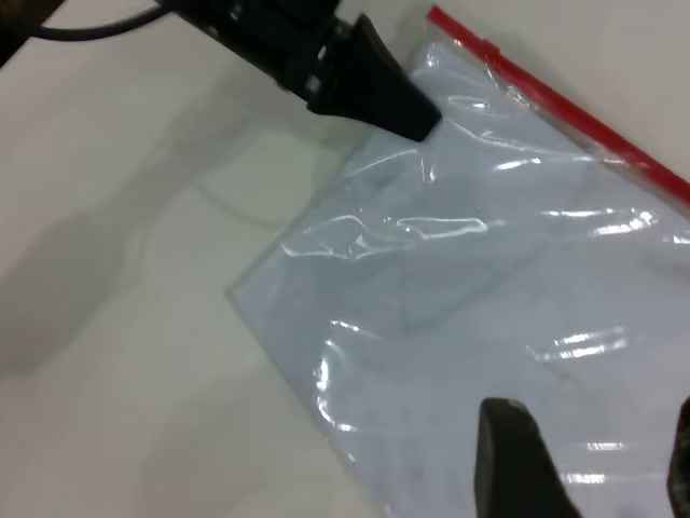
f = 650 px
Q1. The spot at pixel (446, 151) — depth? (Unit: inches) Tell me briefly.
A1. Roughly 16.4 inches.

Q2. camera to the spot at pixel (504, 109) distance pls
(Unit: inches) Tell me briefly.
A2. Roughly 16.3 inches from the viewpoint.

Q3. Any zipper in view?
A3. yep

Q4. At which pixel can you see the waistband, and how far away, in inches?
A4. I don't see any waistband in this image.

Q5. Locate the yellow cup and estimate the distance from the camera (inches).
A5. I can't tell, because I don't see any yellow cup.

